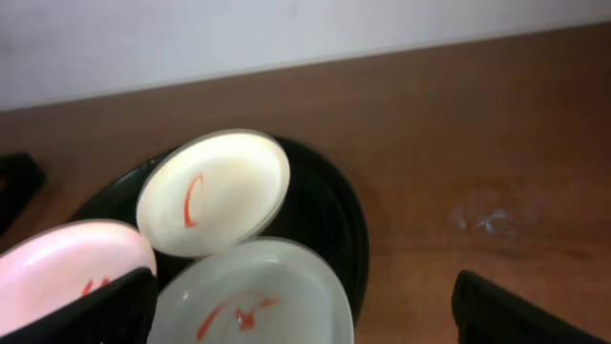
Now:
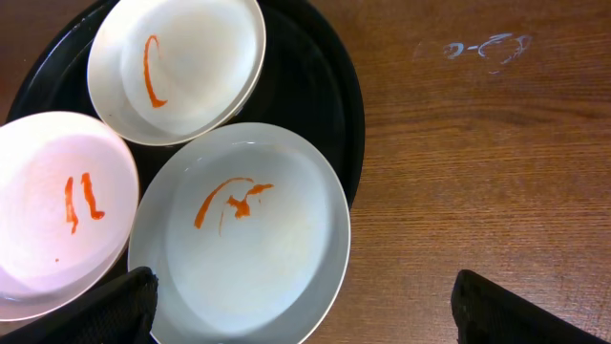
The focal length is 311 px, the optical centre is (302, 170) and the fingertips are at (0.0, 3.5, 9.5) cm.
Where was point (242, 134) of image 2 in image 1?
[260, 251]
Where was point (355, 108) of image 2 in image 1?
[361, 235]
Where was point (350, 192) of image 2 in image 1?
[356, 309]
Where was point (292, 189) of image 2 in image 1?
[299, 305]
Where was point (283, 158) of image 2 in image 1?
[294, 275]
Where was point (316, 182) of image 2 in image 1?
[323, 297]
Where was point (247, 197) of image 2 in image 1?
[254, 310]
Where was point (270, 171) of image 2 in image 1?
[281, 287]
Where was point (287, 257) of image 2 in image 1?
out of view
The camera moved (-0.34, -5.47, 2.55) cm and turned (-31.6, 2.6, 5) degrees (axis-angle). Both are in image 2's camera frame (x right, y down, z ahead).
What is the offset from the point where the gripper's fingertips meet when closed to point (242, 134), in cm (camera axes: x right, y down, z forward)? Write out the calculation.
Match in image 1: (260, 251)
Lens distortion: small
Corrected for the turn = (260, 251) rotated by (31.6, -2.6, -5) degrees = (244, 79)
Disparity in y = 79 - 134 = -55 px
Pixels from centre = 79 - 170 = -91 px
Depth = (focal length * move down - pixels from centre * move ahead) / disparity = (311 * (-5.47) - (-91) * 2.55) / (-55) = (-1701.17 - (-232.05)) / (-55) = -1469.12 / (-55) = 26.7 cm
Right of the camera = (x - centre x) * depth / focal length = (242 - 302) * 26.7 / 311 = -5.2 cm
Down from the camera = (y - centre y) * depth / focal length = (134 - 170) * 26.7 / 311 = -3.1 cm
From the fingertips = (right, down, depth) - fingertips = (-5.2, -3.1, 26.7) - (0.0, 3.5, 9.5) = (-5.2, -6.6, 17.2) cm
Would the fingertips close on that exact spot? no
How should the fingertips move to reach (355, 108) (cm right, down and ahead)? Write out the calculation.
Match in image 1: (361, 235)
Lens distortion: small
Corrected for the turn = (361, 235) rotated by (31.6, -2.6, -5) degrees = (346, 53)
Disparity in y = 53 - 108 = -55 px
Pixels from centre = 53 - 170 = -117 px
Depth = (focal length * move down - pixels from centre * move ahead) / disparity = (311 * (-5.47) - (-117) * 2.55) / (-55) = (-1701.17 - (-298.35)) / (-55) = -1402.82 / (-55) = 25.5 cm
Right of the camera = (x - centre x) * depth / focal length = (355 - 302) * 25.5 / 311 = 4.3 cm
Down from the camera = (y - centre y) * depth / focal length = (108 - 170) * 25.5 / 311 = -5.1 cm
From the fingertips = (right, down, depth) - fingertips = (4.3, -5.1, 25.5) - (0.0, 3.5, 9.5) = (4.3, -8.6, 16.0) cm
Would the fingertips close on that exact spot? no
